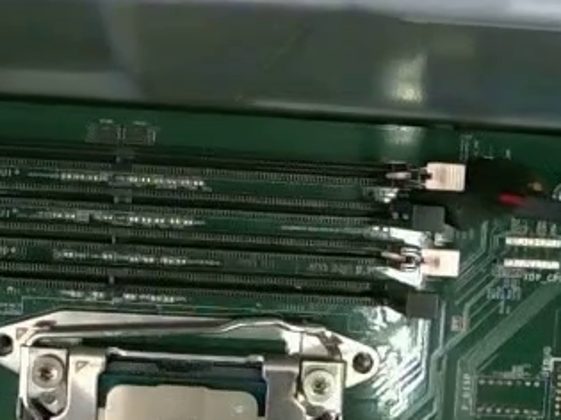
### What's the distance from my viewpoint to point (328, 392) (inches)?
~7.3in

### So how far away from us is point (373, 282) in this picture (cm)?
~19.0cm

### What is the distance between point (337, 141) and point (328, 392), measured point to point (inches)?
~2.5in

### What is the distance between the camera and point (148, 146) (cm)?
~17.9cm

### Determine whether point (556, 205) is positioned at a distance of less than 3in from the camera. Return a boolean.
False

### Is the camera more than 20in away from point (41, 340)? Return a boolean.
False

